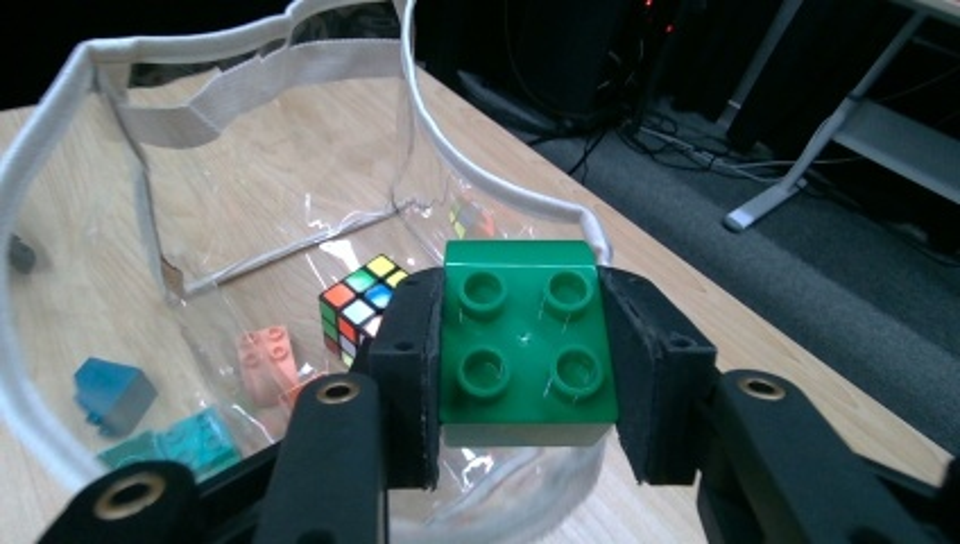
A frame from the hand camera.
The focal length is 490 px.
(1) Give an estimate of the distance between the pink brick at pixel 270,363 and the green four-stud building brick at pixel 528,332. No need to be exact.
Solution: around 265 millimeters
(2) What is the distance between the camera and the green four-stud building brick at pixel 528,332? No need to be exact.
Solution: around 94 millimeters
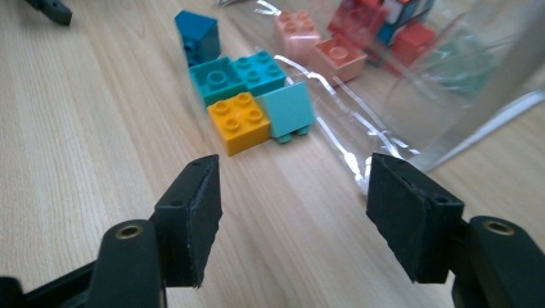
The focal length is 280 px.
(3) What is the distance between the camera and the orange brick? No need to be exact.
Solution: around 180 millimeters
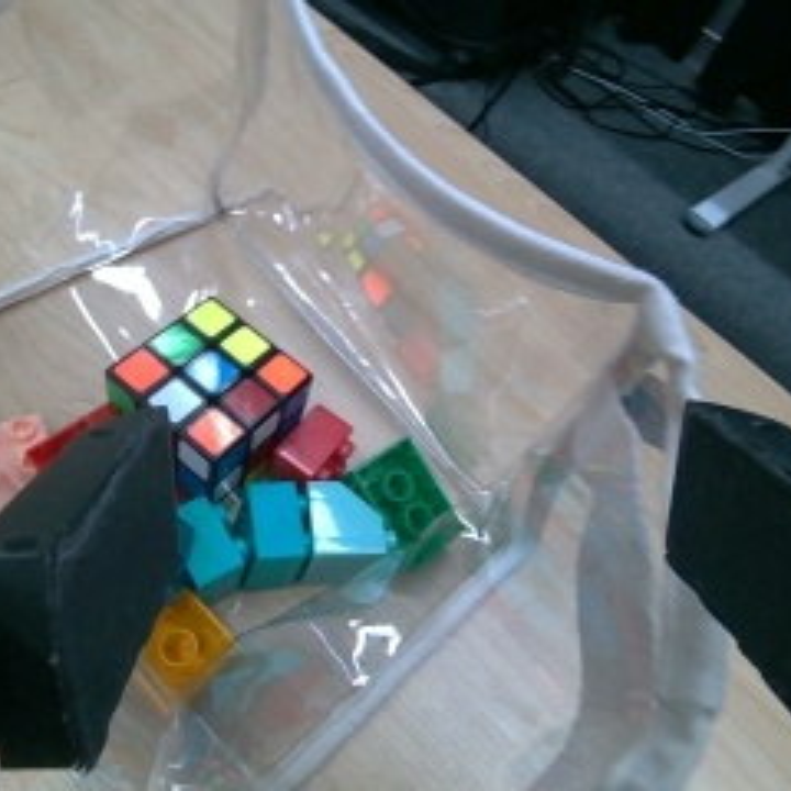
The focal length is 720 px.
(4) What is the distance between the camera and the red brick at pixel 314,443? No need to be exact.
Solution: around 295 millimeters
